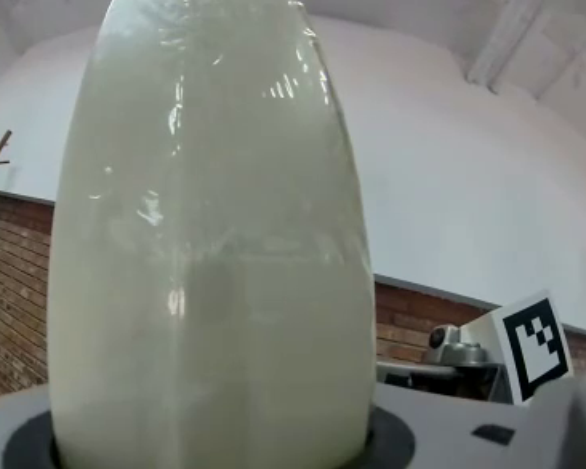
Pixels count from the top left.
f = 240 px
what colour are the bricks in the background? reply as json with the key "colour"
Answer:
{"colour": "reddish brown"}
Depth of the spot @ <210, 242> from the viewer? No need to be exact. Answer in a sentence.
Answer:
I'd estimate 6 cm.
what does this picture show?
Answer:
a big, shiny, pale greenish-white tapered object fills the foreground, with a white and brick wall behind it and a black and white square marker off to the right.
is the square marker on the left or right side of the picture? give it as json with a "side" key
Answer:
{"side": "right"}
